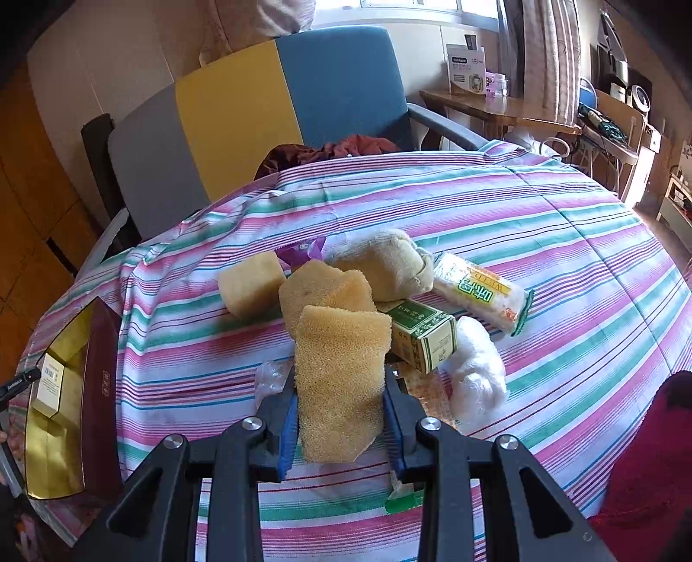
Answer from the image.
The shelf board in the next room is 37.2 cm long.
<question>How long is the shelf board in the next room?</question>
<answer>The shelf board in the next room is 37.2 cm long.</answer>
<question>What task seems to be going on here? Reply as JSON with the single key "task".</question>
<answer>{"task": "picking up a tan sponge-like piece from a pile of items on a table"}</answer>
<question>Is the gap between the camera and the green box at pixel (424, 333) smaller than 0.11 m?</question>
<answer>no</answer>
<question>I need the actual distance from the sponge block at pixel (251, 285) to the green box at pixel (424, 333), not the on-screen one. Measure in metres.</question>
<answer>0.163</answer>
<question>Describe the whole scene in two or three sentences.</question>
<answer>A black gripper reaches over a table covered with a striped cloth, where sponge-like pieces, packets and a small green box lie in a pile. An open dark red box with a gold inside sits at the left. Behind the table are a seat with grey, yellow and blue panels and a small wooden table near a window.</answer>
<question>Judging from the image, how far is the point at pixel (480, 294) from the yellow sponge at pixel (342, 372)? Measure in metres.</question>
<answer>0.163</answer>
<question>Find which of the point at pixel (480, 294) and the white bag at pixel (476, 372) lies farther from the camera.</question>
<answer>point at pixel (480, 294)</answer>
